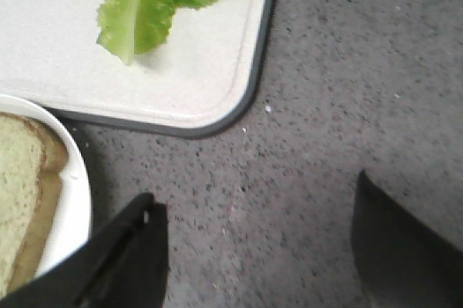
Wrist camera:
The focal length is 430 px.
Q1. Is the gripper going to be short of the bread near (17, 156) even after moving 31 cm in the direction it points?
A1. Nope

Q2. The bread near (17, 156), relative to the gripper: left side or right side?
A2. Left

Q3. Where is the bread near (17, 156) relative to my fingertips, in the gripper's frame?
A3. Left by 14.7 cm, down by 5.6 cm, forward by 14.3 cm

